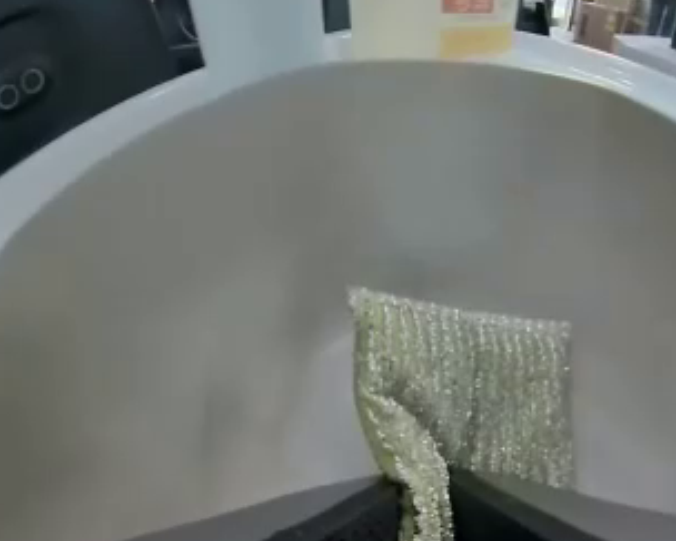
Roughly how far is the surface at <574, 459> from the surface at <414, 517> in the actual scene in mm? Return JSON. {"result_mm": 77}
the surface at <414, 517> or the surface at <643, 90> nearer to camera
Return JSON. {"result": "surface at <414, 517>"}
Estimate depth: the surface at <312, 459>. Use mm. Return JSON. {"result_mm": 122}
For this image, is the surface at <585, 272> less than 270 millimeters away from the camera? Return JSON. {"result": true}
